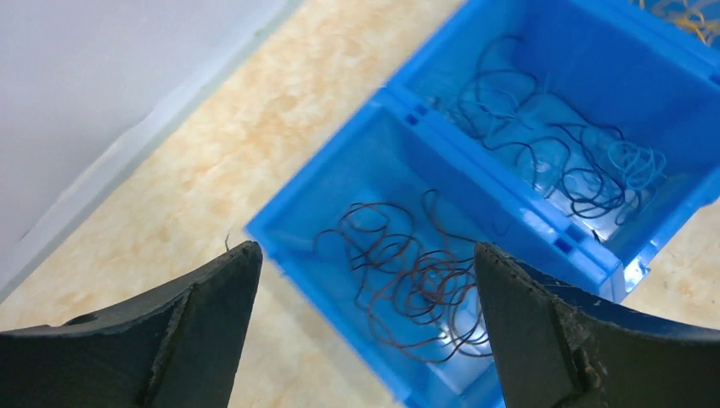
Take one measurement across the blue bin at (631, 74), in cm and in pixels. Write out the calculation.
True size ≈ 16.1 cm
Edge pixels: (506, 189), (661, 22)
Size in pixels = √((661 − 506)² + (189 − 22)²) = 228 px
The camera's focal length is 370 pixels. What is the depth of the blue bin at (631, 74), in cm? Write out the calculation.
Distance = focal length × true size / size in pixels = 370 × 16.1 / 228 = 26.1 cm
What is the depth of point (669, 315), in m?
0.314
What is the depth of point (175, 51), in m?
0.409
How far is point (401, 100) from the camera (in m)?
0.275
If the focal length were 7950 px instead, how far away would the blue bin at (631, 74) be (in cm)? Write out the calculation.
Distance = focal length × true size / size in pixels = 7950 × 16.1 / 228 = 561.4 cm
